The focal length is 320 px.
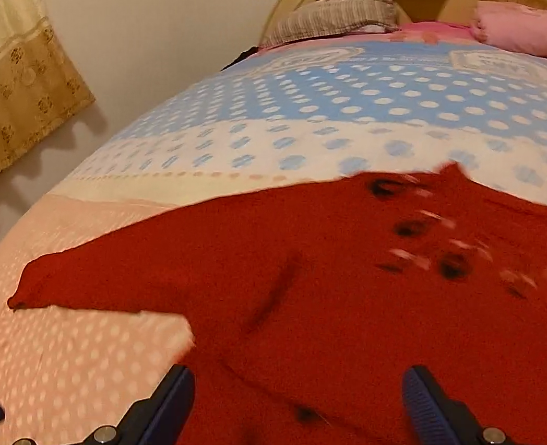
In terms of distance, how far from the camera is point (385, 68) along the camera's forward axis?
0.638 meters

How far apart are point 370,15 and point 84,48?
1.445 m

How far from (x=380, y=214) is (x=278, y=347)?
139 mm

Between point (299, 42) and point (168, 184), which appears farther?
point (299, 42)

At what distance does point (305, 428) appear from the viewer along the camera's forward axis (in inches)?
5.44

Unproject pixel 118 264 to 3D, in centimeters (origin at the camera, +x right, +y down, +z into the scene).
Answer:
(-16.7, 3.8, 31.5)

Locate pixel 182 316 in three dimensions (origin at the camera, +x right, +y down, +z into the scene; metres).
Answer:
(-0.071, 0.071, 0.235)

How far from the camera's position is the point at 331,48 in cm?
98.8

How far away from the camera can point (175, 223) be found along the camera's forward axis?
0.331 meters

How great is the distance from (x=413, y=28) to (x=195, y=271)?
1397mm

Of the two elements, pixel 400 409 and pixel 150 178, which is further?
pixel 150 178

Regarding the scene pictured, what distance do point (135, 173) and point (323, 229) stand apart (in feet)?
1.302

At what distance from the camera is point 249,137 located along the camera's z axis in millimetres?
465

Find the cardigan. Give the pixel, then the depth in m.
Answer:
(399, 319), 0.176 m

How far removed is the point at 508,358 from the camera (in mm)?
133

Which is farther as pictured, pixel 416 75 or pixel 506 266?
pixel 416 75

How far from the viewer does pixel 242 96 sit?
71.4 cm

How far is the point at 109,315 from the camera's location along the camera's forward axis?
270 mm
